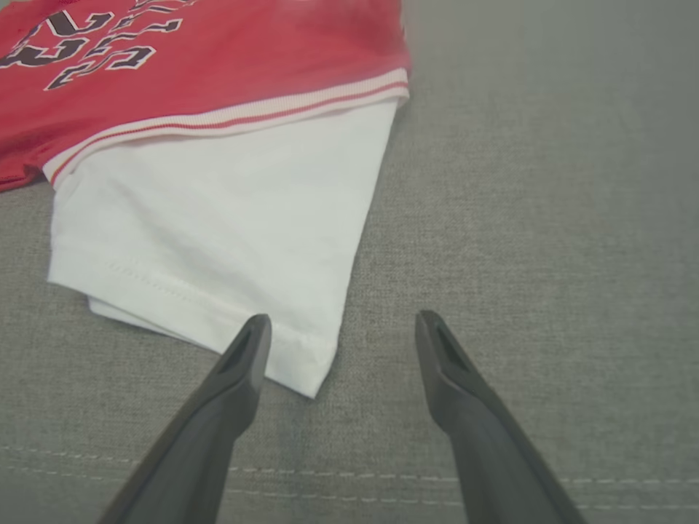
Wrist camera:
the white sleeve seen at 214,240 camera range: 13 centimetres
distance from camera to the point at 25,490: 11 centimetres
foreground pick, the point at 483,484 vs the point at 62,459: The point at 483,484
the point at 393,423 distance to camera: 10 centimetres
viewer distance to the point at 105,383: 12 centimetres
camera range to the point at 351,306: 12 centimetres
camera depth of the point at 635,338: 11 centimetres
